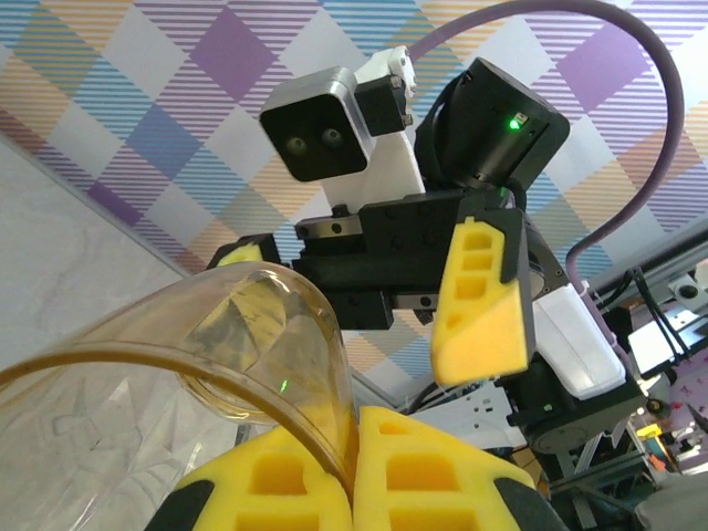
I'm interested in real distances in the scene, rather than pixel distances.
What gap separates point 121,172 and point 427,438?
748mm

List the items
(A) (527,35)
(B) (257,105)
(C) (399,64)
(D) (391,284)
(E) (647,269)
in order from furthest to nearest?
(E) (647,269), (B) (257,105), (A) (527,35), (D) (391,284), (C) (399,64)

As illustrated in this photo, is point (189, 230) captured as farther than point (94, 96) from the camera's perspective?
Yes

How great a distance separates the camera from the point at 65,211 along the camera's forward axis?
605mm

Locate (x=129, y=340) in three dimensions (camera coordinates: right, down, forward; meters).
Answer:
(-0.034, 0.011, 0.067)

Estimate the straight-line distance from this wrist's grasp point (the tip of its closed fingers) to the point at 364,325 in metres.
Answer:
0.144

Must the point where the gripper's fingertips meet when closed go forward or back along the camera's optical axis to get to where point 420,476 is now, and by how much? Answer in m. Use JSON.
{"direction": "back", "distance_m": 0.022}

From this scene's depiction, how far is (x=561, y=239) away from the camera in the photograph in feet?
2.370

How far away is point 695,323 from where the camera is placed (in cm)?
63.8

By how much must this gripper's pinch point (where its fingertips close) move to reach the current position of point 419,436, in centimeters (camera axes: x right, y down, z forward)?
(1.2, -0.6, -1.8)

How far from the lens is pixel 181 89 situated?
0.621 meters

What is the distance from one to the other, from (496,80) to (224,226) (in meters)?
0.588

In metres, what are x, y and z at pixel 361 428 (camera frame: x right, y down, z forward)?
(0.002, 0.029, 0.079)

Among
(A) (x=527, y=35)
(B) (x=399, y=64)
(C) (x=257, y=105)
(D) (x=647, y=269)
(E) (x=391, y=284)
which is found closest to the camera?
(B) (x=399, y=64)

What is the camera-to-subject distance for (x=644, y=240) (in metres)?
0.708

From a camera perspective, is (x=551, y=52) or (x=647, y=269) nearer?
(x=551, y=52)

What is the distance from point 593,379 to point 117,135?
70.6 cm

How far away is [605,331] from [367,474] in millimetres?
371

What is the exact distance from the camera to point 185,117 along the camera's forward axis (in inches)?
25.32

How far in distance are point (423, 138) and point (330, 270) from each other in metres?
0.102

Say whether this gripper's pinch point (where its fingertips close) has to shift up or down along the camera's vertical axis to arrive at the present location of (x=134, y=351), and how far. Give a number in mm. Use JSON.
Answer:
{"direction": "up", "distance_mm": 23}

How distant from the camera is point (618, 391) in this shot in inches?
15.49

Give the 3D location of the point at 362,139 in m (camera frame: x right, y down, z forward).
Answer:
(0.006, -0.055, 0.187)

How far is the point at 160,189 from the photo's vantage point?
2.324ft

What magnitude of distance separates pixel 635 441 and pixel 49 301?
11.689ft

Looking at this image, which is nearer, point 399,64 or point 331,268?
point 399,64

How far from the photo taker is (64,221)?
59.5 cm
